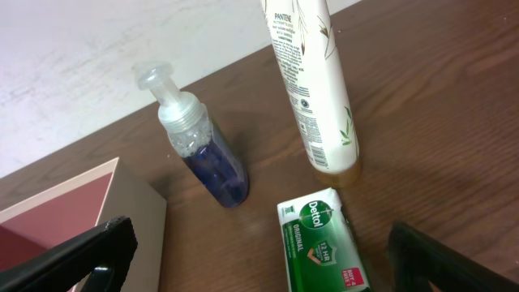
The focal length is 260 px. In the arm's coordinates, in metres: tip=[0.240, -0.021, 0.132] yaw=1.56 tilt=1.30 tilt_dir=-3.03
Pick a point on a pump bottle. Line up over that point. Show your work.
Pump bottle: at (203, 146)
Spot straight below the gripper: below the picture
Gap right in the picture: about -0.077 m
Gap up in the picture: about 0.134 m
Picture right, in the arm's axes = (cos(yaw), sin(yaw)) = (cos(1.56), sin(1.56)) = (0.011, 1.000)
Picture up, in the arm's axes = (-sin(yaw), cos(yaw)) = (-1.000, 0.011)
Move = gap right * picture right + gap up * picture up = -0.077 * (0.011, 1.000) + 0.134 * (-1.000, 0.011) = (-0.135, -0.076) m
Target = tip + move = (0.240, -0.021) + (-0.135, -0.076) = (0.105, -0.097) m
Distance to move = sqrt((-0.135)^2 + (-0.076)^2) = 0.155 m
Lined up to begin with (within 0.02 m)? 0.155 >= 0.02, so no
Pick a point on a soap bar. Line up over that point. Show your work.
Soap bar: at (320, 244)
Spot straight below the gripper: below the picture
Gap right in the picture: about 0.001 m
Gap up in the picture: about 0.053 m
Picture right, in the arm's axes = (cos(yaw), sin(yaw)) = (cos(1.56), sin(1.56)) = (0.011, 1.000)
Picture up, in the arm's axes = (-sin(yaw), cos(yaw)) = (-1.000, 0.011)
Move = gap right * picture right + gap up * picture up = 0.001 * (0.011, 1.000) + 0.053 * (-1.000, 0.011) = (-0.053, 0.002) m
Target = tip + move = (0.240, -0.021) + (-0.053, 0.002) = (0.187, -0.019) m
Distance to move = sqrt((-0.053)^2 + 0.002^2) = 0.053 m
Lined up to begin with (within 0.02 m)? 0.053 >= 0.02, so no
